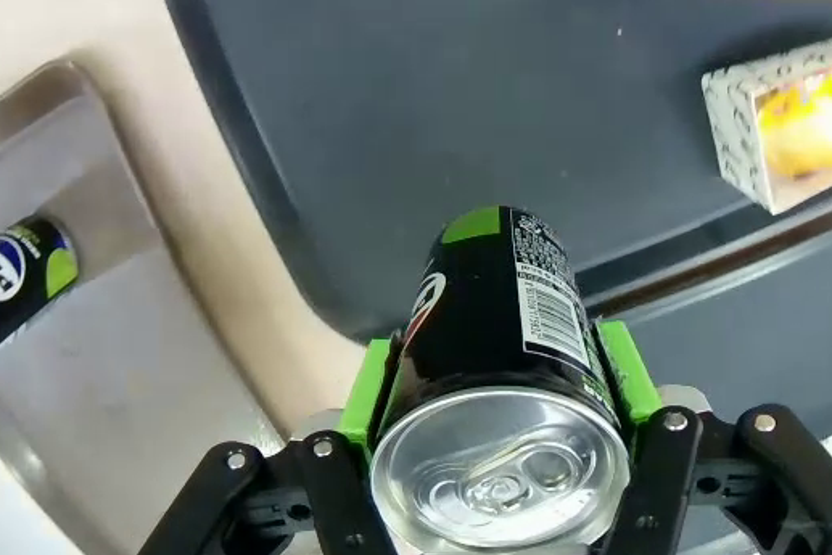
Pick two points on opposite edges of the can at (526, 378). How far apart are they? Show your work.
Actual size ≈ 4.3 cm
Edges: (395, 378), (605, 378)
Size in the image = 605 − 395 = 210 px
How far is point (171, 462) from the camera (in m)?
0.335
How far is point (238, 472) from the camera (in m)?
0.090
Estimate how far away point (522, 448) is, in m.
0.102
